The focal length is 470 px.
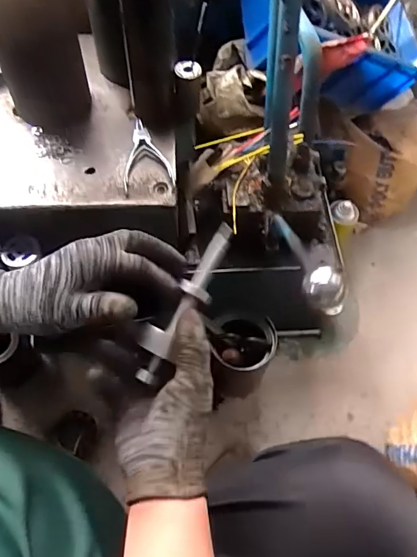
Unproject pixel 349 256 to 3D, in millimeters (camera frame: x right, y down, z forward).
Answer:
(325, -51, 1079)

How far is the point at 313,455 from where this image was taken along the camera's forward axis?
0.443 meters

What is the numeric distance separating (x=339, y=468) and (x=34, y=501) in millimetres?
256

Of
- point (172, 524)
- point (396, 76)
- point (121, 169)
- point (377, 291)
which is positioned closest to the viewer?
point (172, 524)

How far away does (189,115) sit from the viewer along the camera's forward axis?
0.729 meters

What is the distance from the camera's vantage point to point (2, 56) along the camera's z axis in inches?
23.59

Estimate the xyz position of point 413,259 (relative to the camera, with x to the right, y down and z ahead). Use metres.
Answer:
(0.489, -0.046, 1.120)

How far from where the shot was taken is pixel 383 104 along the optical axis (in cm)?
104.5

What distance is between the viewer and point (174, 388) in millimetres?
381

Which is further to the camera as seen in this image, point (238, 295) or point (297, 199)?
point (238, 295)

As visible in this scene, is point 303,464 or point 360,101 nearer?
point 303,464

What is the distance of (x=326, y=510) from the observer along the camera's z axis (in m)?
0.400

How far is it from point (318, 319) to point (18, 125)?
0.668 meters

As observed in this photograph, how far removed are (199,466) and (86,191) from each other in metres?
0.412

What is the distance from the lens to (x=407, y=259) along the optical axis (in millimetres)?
1119

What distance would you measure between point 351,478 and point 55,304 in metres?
0.299

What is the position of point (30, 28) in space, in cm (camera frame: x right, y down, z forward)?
(-20.1, -28.2, 51.9)

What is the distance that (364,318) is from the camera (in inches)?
39.87

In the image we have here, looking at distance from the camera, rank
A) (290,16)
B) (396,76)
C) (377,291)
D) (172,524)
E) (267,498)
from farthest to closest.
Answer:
(377,291) > (396,76) > (290,16) > (267,498) > (172,524)

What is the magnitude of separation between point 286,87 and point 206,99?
27.7cm

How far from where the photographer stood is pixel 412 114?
3.534 feet

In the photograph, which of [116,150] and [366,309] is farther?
[366,309]

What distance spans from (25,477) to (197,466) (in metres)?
0.140
